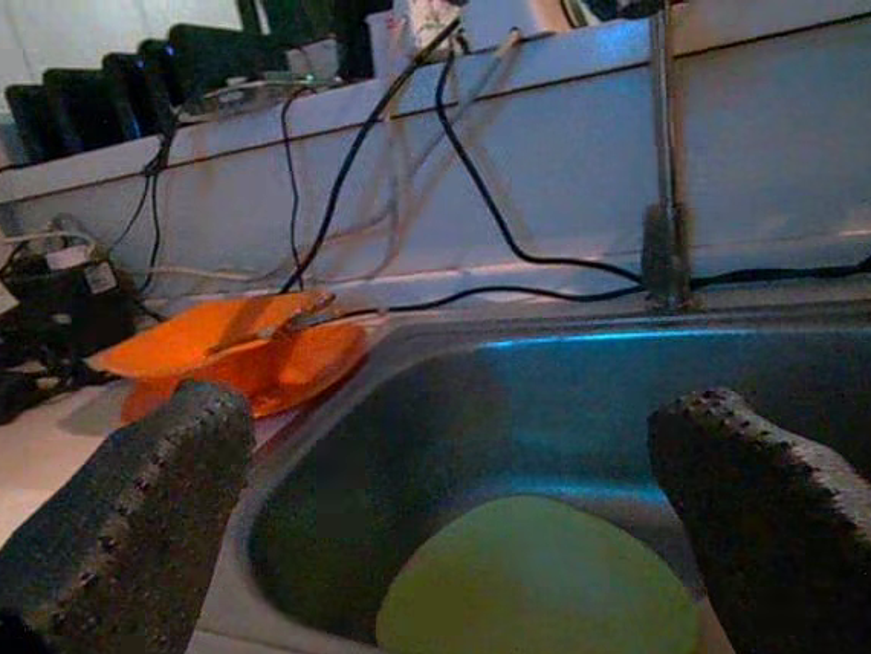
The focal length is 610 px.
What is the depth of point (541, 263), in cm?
55.2
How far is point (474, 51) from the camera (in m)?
0.519
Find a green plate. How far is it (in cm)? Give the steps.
Pixel: (541, 596)
Edge pixels: (409, 561), (698, 627)
Size in the image = sqrt((698 - 409)^2 + (627 - 561)^2) = 296 px
Actual size: about 22.7 cm
Distance = focal length * actual size / size in the image = 610 * 22.7 / 296 = 46.8 cm
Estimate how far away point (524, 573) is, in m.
0.492
